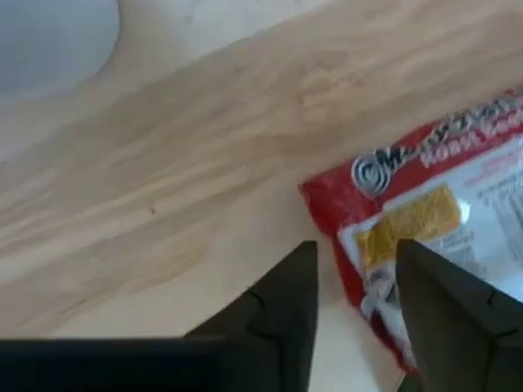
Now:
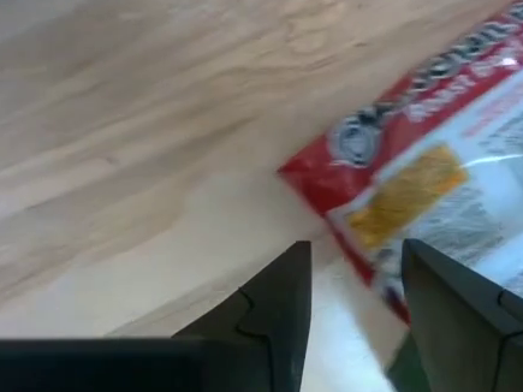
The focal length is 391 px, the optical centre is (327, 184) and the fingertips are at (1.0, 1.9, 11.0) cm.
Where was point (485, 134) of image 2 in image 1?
[484, 185]
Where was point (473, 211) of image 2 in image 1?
[463, 254]
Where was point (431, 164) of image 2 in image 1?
[433, 204]
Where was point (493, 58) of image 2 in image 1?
[502, 123]
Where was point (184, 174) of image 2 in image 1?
[212, 220]
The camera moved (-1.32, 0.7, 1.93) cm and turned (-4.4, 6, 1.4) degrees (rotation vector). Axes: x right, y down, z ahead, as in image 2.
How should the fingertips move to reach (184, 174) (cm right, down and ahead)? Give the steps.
Match in image 1: (212, 220)
Lens distortion: small
Corrected for the turn = (212, 220) rotated by (4.4, -6, -1.4) degrees = (167, 194)
Disparity in y = 194 - 174 = 20 px
Pixels from centre = 194 - 184 = 10 px
Depth = (focal length * move down - pixels from centre * move ahead) / disparity = (391 * 0.7 - 10 * 1.93) / 20 = (273.7 - 19.3) / 20 = 254.4 / 20 = 12.7 cm
Right of the camera = (x - centre x) * depth / focal length = (184 - 327) * 12.7 / 391 = -4.6 cm
Down from the camera = (y - centre y) * depth / focal length = (174 - 184) * 12.7 / 391 = -0.3 cm
From the fingertips = (right, down, depth) - fingertips = (-4.6, -0.3, 12.7) - (1.0, 1.9, 11.0) = (-5.6, -2.2, 1.7) cm
Between the fingers? no
